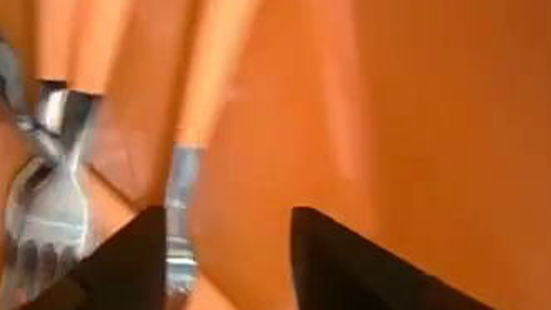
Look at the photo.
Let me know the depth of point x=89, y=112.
Approximately 144mm.
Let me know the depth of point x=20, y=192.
Approximately 142mm.
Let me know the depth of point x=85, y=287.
Approximately 67mm.
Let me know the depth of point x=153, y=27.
Approximately 151mm.
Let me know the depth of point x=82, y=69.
Approximately 136mm.
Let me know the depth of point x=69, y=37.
Approximately 134mm.
